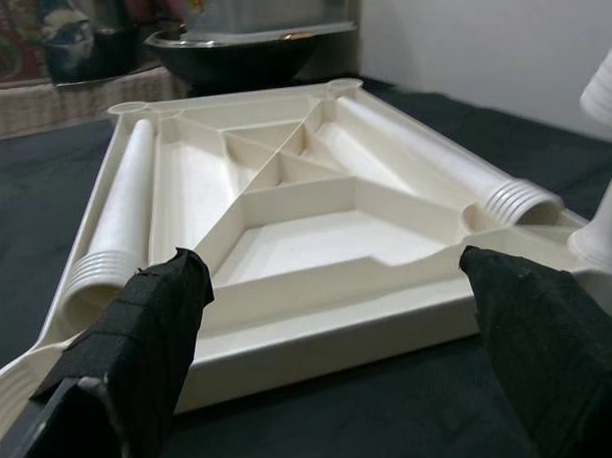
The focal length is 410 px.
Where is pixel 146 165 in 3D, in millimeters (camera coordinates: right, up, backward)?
(-144, 58, -369)

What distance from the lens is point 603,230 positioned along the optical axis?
22.0cm

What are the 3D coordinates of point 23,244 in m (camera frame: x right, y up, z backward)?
(-0.225, -0.013, -0.328)

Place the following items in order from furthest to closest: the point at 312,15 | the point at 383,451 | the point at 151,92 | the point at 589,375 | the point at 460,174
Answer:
the point at 151,92 → the point at 312,15 → the point at 460,174 → the point at 383,451 → the point at 589,375

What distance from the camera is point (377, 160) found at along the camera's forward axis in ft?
1.311

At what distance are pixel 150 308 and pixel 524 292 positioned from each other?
69 mm

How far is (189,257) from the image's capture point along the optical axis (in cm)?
9.4

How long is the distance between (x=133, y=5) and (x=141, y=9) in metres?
0.017

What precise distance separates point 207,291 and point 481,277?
66 millimetres

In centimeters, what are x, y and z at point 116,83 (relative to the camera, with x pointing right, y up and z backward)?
(-42.4, 32.6, -91.3)

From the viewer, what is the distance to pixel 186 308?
88mm

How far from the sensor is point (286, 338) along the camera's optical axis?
7.23 inches

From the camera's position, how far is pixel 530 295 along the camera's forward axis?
0.075m

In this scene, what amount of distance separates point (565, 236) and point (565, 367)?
0.208m

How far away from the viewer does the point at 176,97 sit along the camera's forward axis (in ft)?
3.233

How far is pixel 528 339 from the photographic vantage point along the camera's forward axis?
0.075 meters

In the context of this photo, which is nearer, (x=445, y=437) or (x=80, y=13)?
(x=445, y=437)

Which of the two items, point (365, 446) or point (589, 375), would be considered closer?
point (589, 375)

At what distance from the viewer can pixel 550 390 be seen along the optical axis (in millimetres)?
68

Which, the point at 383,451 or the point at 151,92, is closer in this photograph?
the point at 383,451

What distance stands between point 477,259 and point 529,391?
0.031m

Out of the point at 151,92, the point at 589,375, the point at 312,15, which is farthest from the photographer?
the point at 151,92
